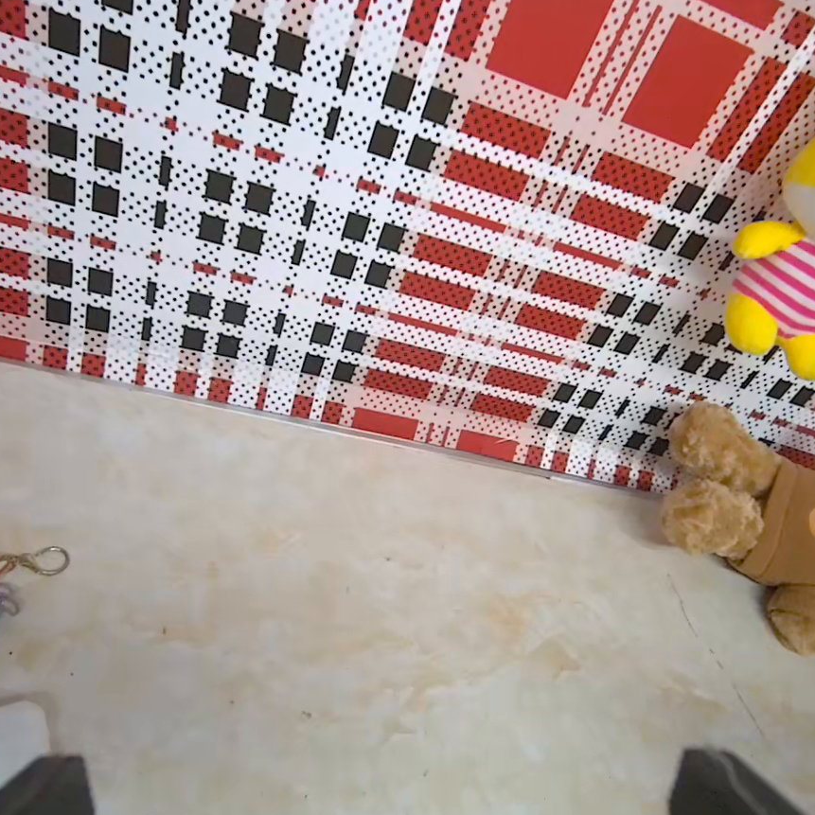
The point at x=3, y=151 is 152 mm above the table.
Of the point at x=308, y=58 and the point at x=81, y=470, the point at x=308, y=58 is higher.
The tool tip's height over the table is 265 mm.
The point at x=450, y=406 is 25 mm above the table.
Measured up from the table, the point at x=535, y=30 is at 338 mm.
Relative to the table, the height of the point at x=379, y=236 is 169 mm.
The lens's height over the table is 357 mm.
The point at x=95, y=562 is 0 mm above the table.
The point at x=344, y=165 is 214 mm above the table.
